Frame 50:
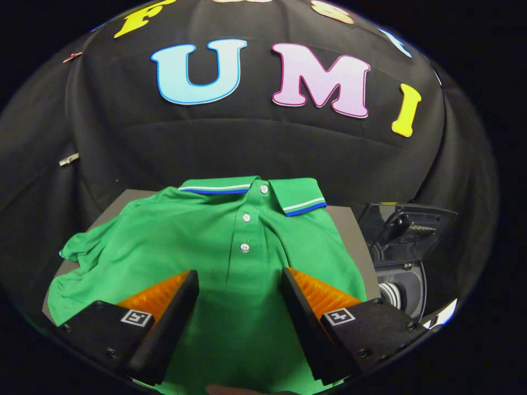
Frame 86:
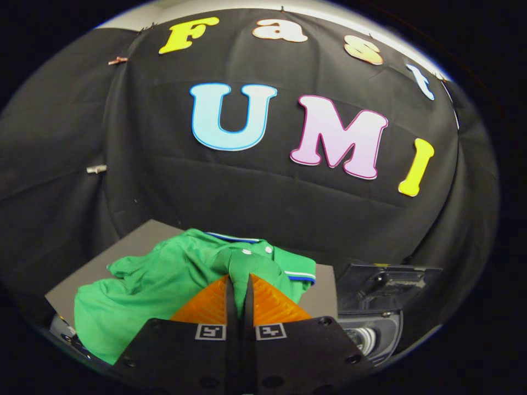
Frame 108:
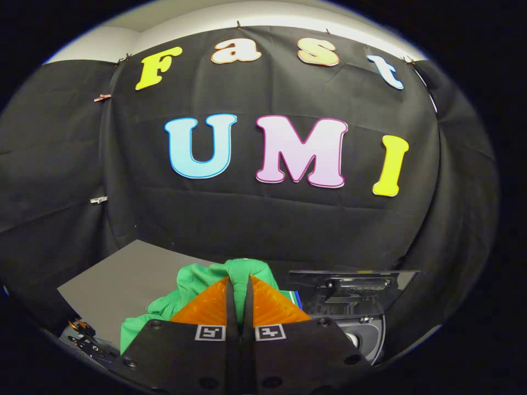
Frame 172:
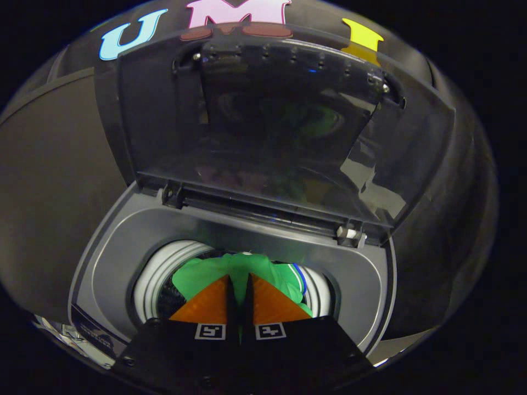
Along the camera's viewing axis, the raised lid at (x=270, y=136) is 15.8 cm out.
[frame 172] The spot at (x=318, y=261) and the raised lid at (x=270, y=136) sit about 19.6 cm from each other.
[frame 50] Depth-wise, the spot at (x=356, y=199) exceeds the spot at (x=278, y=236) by 60.8 cm.
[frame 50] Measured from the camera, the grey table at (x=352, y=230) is 21.6 cm away.
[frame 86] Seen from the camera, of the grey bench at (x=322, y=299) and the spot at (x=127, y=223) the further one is the spot at (x=127, y=223).
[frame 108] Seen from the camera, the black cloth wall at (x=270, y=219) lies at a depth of 76.4 cm.
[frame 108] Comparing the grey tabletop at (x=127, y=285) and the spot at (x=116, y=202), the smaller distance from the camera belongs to the grey tabletop at (x=127, y=285).
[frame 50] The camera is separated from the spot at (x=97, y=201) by 64.3 cm.
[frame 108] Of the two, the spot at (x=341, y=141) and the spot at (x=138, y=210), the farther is the spot at (x=138, y=210).
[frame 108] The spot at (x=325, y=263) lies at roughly 79.6 cm from the camera.
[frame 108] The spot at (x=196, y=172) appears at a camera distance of 74.0 cm.
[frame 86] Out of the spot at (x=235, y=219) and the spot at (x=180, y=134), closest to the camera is the spot at (x=180, y=134).
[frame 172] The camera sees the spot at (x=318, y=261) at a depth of 23.1 cm.
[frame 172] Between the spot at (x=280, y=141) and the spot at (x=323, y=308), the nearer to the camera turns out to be the spot at (x=280, y=141).
